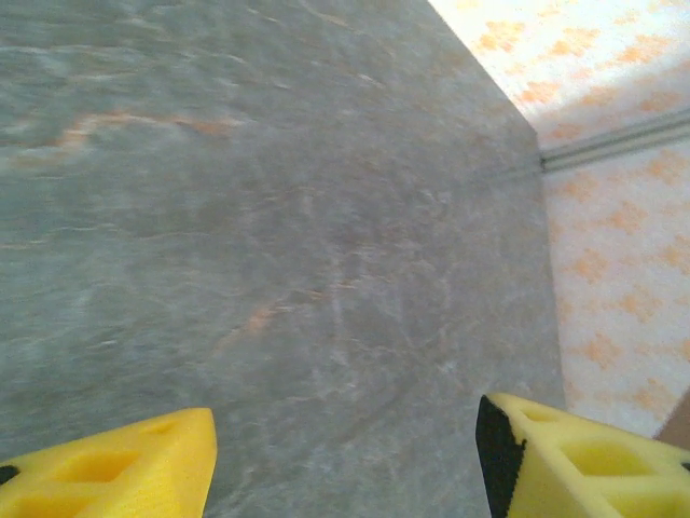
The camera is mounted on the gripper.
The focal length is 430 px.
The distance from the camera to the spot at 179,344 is 18.4 centimetres.
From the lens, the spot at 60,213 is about 15.7 centimetres away.
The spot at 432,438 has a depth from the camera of 32.8 centimetres.
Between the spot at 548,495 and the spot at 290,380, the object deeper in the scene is the spot at 290,380.
